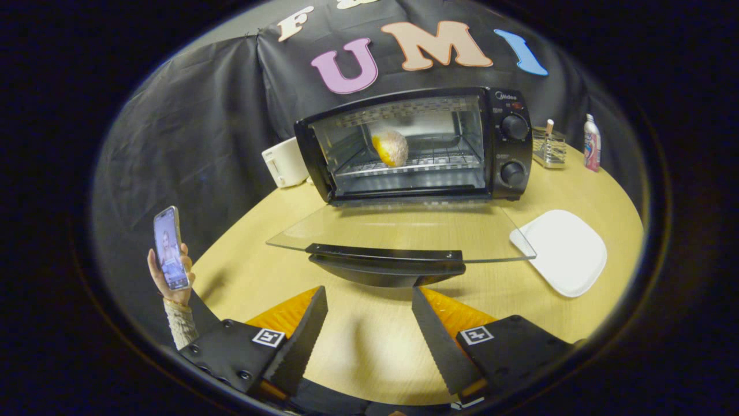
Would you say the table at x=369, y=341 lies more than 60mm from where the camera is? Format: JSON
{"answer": true}
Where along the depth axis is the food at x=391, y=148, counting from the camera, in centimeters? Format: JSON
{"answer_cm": 26.3}
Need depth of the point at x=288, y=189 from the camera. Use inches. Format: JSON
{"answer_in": 23.8}
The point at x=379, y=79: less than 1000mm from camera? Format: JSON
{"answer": true}
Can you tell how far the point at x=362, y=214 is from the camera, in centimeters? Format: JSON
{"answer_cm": 34.1}
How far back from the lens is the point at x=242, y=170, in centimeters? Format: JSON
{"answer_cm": 69.3}
